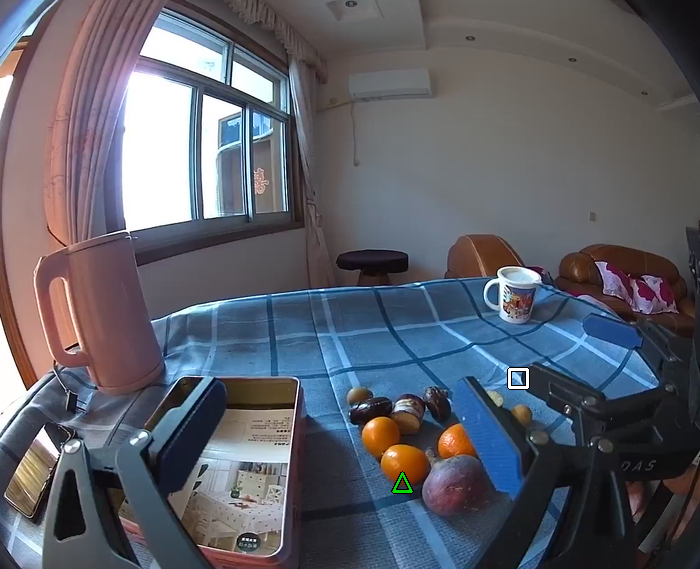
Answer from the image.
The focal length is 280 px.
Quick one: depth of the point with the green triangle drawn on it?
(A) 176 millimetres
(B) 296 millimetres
(A)
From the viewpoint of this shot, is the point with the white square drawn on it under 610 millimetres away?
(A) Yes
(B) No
(A)
